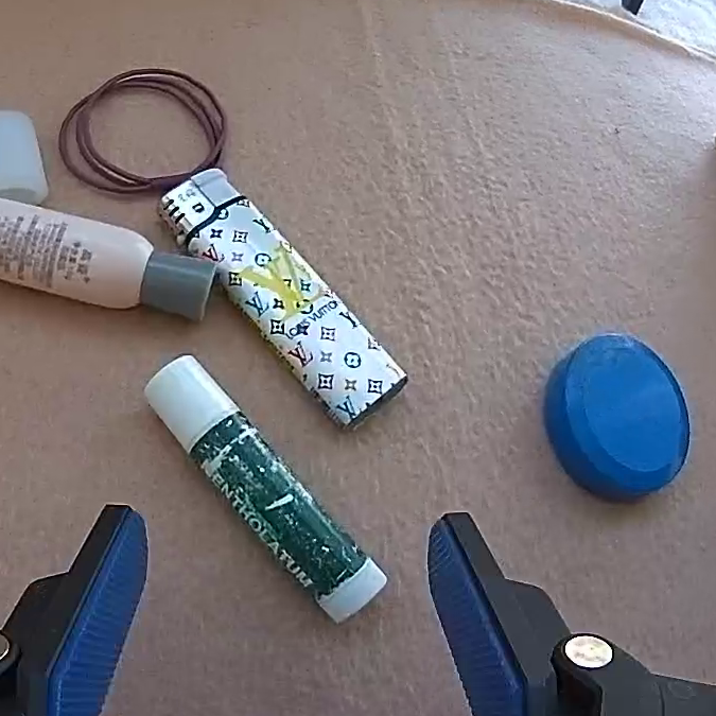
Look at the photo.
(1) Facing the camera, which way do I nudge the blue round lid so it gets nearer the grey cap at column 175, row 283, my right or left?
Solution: right
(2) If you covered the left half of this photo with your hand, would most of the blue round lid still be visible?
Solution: yes
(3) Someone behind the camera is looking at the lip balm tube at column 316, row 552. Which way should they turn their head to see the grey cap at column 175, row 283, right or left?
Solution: left
